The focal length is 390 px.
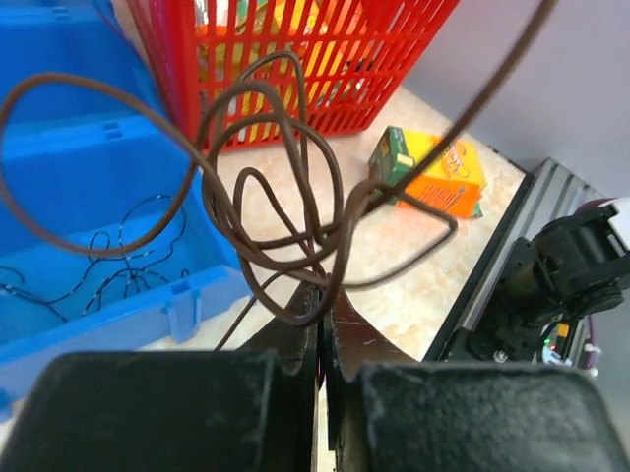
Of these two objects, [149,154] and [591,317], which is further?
[591,317]

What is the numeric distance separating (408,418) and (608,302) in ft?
1.298

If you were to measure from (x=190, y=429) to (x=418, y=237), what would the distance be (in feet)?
1.531

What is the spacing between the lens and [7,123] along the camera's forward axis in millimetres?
374

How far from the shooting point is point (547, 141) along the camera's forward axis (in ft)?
2.046

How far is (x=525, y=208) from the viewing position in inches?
22.05

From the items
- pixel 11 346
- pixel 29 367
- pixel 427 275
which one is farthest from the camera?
pixel 427 275

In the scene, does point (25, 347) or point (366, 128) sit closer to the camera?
point (25, 347)

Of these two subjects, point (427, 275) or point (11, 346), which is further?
point (427, 275)

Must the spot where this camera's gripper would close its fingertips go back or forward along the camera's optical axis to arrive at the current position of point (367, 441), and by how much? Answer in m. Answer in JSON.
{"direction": "back", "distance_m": 0.115}

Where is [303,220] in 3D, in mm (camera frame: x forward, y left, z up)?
(443, 19, 18)

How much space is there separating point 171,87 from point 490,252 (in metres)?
0.422

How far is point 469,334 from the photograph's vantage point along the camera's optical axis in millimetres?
417

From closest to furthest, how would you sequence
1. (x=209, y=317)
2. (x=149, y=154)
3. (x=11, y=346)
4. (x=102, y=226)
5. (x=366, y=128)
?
1. (x=11, y=346)
2. (x=149, y=154)
3. (x=209, y=317)
4. (x=102, y=226)
5. (x=366, y=128)

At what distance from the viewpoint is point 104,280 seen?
34.3 centimetres

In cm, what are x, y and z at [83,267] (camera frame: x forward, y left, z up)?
(34.5, 21.5, -2.8)

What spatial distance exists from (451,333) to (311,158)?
0.270 metres

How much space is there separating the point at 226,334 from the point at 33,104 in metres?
0.311

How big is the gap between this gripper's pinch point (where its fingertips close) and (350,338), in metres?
0.064

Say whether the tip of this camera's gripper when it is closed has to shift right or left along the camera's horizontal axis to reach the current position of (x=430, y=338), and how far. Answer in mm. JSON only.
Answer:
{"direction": "right", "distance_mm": 117}

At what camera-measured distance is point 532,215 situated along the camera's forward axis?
0.556 m

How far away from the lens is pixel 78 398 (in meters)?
0.032

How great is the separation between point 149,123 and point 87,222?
11.7 centimetres

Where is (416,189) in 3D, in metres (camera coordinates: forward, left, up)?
(0.458, -0.115, 0.056)

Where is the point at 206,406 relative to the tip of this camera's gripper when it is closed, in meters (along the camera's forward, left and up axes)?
(-0.118, 0.010, 0.005)

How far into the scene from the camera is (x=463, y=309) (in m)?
0.445

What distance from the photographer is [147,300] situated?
0.240 metres
